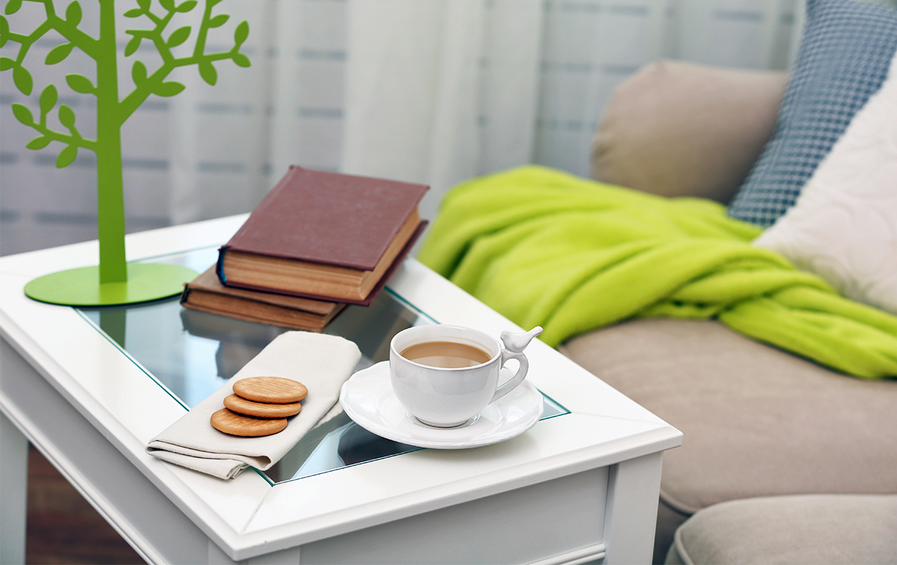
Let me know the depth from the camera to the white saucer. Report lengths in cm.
I'd say 93.2cm.

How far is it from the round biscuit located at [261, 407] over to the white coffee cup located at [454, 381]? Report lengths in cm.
15.7cm

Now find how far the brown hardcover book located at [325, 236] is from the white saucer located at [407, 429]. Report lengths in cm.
Roughly 35.8cm.

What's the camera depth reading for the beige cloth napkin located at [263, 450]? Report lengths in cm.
Somewhere near 89.4cm.

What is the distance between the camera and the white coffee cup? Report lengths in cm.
About 90.1cm from the camera.

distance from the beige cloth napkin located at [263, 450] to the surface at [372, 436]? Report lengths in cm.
About 9.5cm apart.

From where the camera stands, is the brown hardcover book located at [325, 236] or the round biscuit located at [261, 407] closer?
That's the round biscuit.

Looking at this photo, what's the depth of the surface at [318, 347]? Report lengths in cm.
Roughly 106.8cm.

